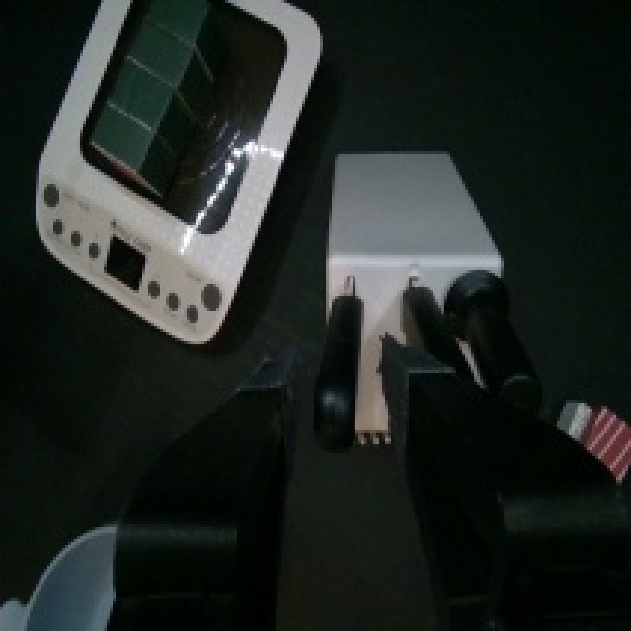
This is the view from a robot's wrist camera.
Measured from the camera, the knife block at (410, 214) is 0.21 m away.
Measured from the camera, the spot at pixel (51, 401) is 0.32 m away.
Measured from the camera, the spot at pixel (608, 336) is 0.29 m away.
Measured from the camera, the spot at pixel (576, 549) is 0.07 m away.
